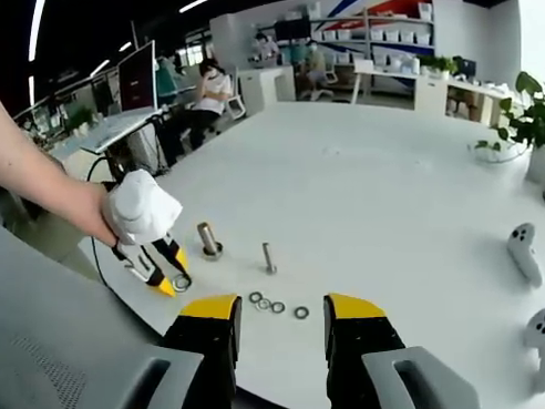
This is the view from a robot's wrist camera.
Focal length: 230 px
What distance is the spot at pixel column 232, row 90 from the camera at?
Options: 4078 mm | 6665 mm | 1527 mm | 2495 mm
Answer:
2495 mm
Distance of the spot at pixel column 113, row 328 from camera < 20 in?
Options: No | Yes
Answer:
Yes
